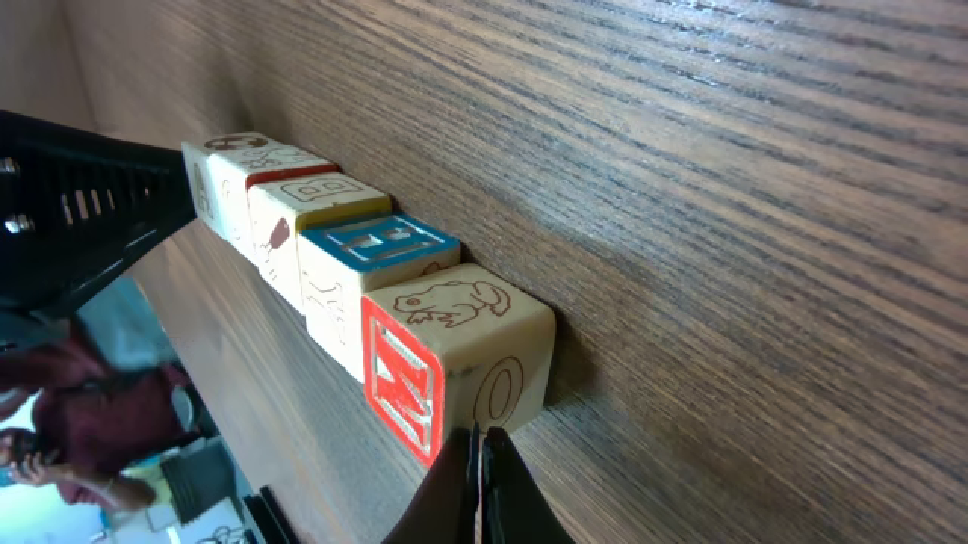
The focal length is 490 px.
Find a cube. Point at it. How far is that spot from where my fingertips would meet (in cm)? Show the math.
Where the fingertips would meet: pixel (478, 450), depth ≈ 9.5 cm
Cube: pixel (459, 333), depth ≈ 9.5 cm
Forward = object depth - fingertip depth = 9.5 - 9.5 = 0.0 cm
Right of the fingertips ≈ -0.4 cm
Down from the fingertips ≈ -2.3 cm
Distance = √(forward² + right² + down²) = √(0.0² + (-0.4)² + (-2.3)²) = 2.3 cm
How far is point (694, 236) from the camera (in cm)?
8.0
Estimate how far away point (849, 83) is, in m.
0.060
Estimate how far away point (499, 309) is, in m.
0.103
